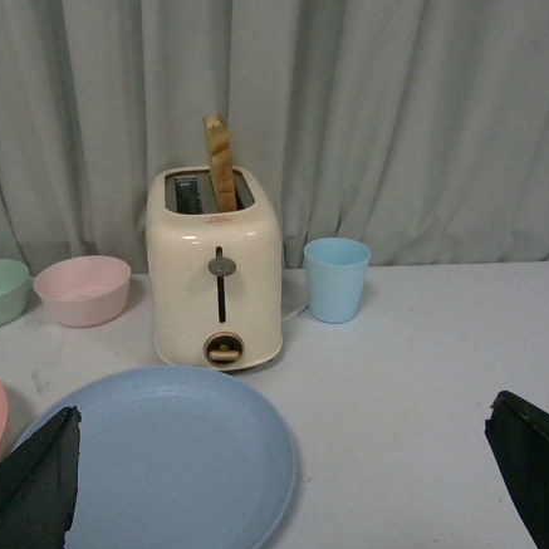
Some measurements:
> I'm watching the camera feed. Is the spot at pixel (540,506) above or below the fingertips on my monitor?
below
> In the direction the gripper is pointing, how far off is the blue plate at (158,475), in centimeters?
about 20 cm
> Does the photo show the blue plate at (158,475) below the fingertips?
yes
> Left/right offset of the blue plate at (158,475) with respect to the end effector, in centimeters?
left 6 cm
